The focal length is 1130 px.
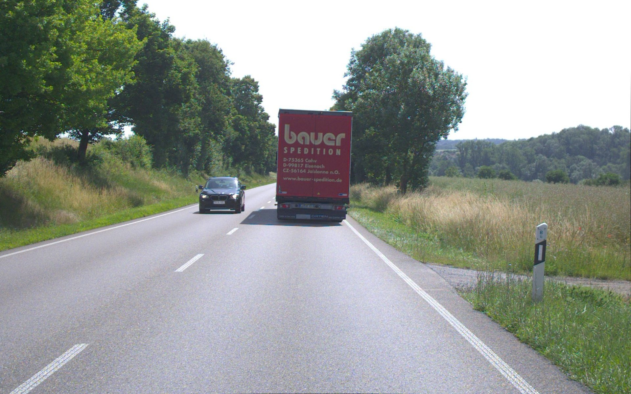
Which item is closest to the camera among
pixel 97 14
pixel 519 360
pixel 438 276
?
pixel 519 360

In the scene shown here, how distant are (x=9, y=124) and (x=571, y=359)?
2566 centimetres

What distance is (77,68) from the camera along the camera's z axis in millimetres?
30852

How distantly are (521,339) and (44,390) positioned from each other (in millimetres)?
4790

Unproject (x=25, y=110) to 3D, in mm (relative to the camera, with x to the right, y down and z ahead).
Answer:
(-8573, -2445, 33491)

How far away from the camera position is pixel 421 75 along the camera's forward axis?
58.1 meters

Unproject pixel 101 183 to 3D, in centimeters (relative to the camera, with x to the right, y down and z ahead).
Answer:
(-977, -44, 5195)

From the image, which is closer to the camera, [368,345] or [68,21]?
[368,345]

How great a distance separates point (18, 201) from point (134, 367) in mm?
28734

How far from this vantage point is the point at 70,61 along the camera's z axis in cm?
3104

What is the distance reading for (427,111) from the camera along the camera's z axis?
5907cm

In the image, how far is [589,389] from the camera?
27.3 ft

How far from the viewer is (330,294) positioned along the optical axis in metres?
14.8

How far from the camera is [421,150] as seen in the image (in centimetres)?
6060

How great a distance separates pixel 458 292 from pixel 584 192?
715 inches

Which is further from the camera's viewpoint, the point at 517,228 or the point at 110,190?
the point at 110,190

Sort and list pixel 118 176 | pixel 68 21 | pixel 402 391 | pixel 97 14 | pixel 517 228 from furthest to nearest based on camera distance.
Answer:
pixel 118 176
pixel 97 14
pixel 68 21
pixel 517 228
pixel 402 391

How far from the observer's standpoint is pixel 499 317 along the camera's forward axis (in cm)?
1248

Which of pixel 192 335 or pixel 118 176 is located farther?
pixel 118 176

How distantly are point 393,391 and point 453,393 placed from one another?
444 millimetres

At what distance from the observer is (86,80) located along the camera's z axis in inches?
1283

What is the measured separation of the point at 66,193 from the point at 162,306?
3028 cm

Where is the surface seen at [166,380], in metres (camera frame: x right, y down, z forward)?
(-1.10, 1.40, 8.47)
